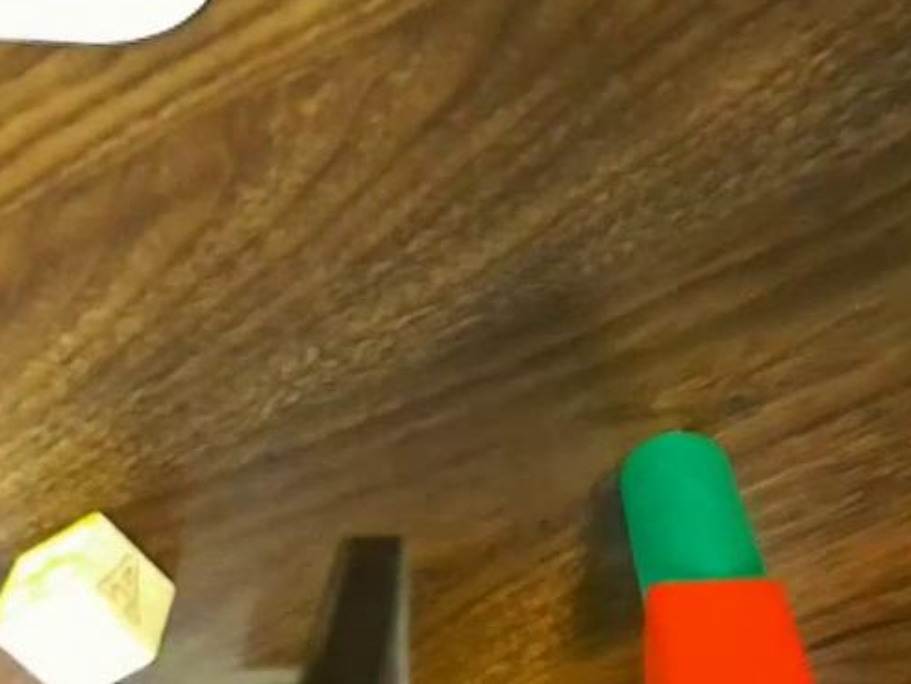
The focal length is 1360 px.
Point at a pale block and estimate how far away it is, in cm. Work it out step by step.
Position in the image: (84, 597)
Endpoints: (23, 554), (141, 666)
Size in the image = sqrt((141 - 23)^2 + (666 - 554)^2) = 163 px
Real size ≈ 4.2 cm
Distance = focal length * real size / size in the image = 1360 * 4.2 / 163 = 35.0 cm
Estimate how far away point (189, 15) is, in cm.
27.7
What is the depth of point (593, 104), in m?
0.292
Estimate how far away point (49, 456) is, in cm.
33.9
